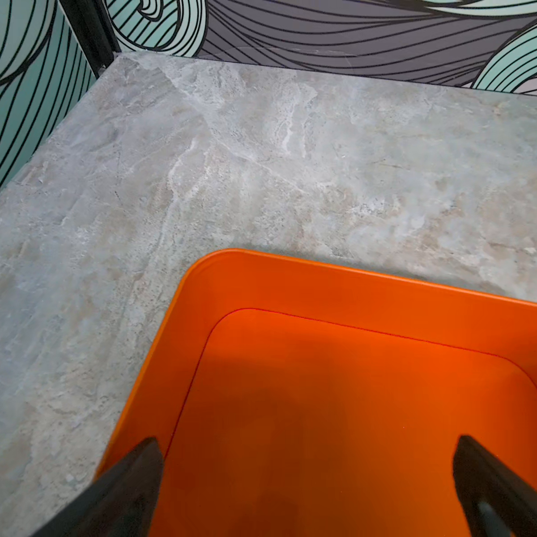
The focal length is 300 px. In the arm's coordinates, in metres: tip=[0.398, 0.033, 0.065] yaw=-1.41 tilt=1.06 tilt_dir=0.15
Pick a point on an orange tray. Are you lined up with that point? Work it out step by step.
Orange tray: pixel (395, 298)
Going straight down, the gripper lands at: (301, 465)
Error right in the picture ≈ 0.042 m
Error up in the picture ≈ 0.059 m
Picture right, in the arm's axes = (cos(yaw), sin(yaw)) = (cos(-1.41), sin(-1.41)) = (0.160, -0.987)
Picture up, in the arm's axes = (-sin(yaw), cos(yaw)) = (0.987, 0.160)
Move = error right · picture right + error up · picture up = 0.042 · (0.160, -0.987) + 0.059 · (0.987, 0.160) = (0.065, -0.032) m
New position = tip + move = (0.398, 0.033) + (0.065, -0.032) = (0.463, 0.001) m
Length of the move = √(0.065² + (-0.032)²) = 0.072 m
Lined up (within 0.02 m)? 0.072 ≥ 0.02, so no
